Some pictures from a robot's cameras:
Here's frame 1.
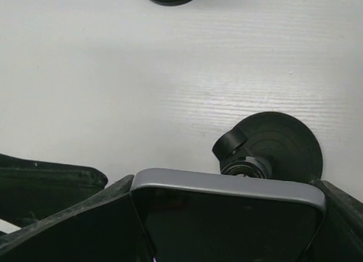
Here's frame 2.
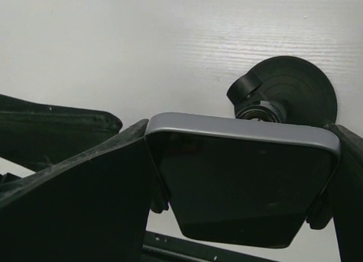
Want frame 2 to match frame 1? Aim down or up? up
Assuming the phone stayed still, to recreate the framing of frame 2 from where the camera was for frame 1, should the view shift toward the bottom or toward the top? toward the bottom
